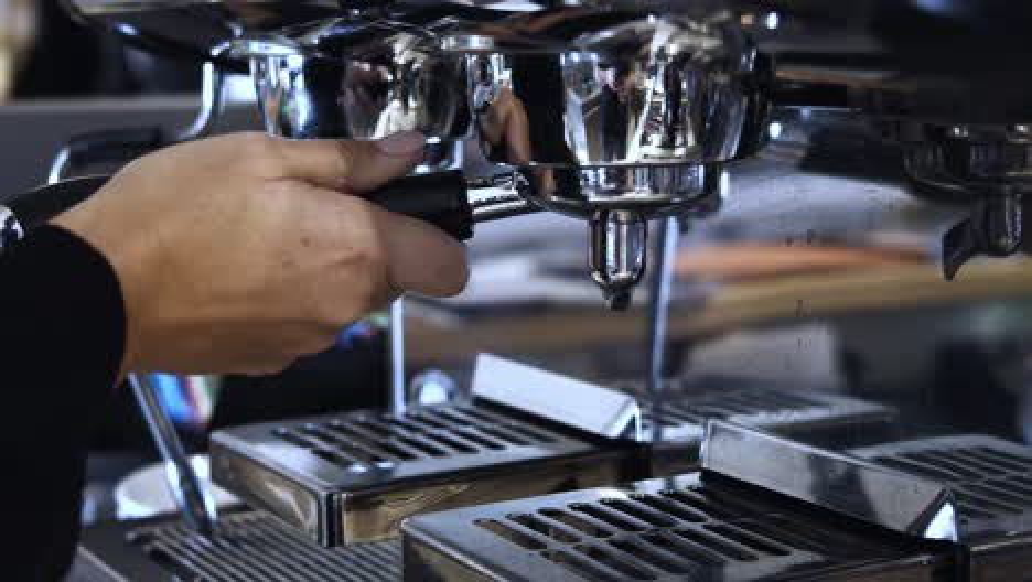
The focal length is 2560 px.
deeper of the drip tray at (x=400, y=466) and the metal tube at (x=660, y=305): The metal tube.
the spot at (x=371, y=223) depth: 762 millimeters.
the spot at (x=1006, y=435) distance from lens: 863 millimeters.
